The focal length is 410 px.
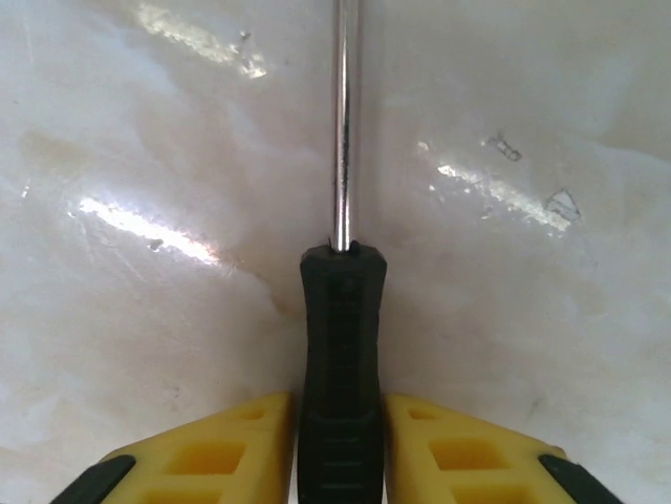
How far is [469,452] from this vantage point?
7.1 cm

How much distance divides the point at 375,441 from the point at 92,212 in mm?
72

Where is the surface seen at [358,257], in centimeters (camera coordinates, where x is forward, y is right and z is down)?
(7.4, 0.4, 0.0)

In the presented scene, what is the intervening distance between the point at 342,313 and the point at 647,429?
0.080 metres

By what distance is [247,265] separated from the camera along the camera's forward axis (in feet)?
0.276

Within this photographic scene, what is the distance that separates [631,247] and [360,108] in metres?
0.061

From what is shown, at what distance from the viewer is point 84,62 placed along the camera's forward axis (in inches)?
2.86

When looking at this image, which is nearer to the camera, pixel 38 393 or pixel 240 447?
pixel 240 447

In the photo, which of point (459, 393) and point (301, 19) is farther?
point (459, 393)

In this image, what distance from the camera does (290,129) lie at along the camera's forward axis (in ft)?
0.249

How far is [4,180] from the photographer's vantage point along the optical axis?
79 mm

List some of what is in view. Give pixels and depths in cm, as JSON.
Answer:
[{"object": "screwdriver", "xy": [342, 348], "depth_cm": 7.6}]

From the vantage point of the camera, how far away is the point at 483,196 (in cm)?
7.9

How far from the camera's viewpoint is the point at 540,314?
0.087m

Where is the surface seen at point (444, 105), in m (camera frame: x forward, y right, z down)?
(0.074, 0.020, -0.027)

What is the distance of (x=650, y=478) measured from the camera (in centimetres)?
9.9

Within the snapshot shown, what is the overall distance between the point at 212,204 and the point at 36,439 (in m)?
0.074
